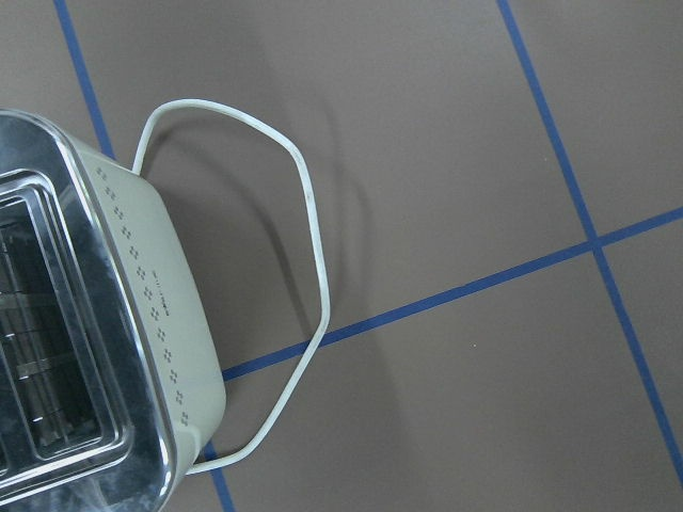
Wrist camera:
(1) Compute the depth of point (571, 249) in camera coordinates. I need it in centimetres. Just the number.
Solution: 46.8
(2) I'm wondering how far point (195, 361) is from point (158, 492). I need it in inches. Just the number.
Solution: 4.2
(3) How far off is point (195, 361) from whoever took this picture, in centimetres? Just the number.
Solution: 35.8
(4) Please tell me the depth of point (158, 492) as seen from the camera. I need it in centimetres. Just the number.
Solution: 26.5
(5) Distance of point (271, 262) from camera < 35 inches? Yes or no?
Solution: Yes
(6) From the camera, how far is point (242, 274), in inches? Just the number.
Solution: 17.9
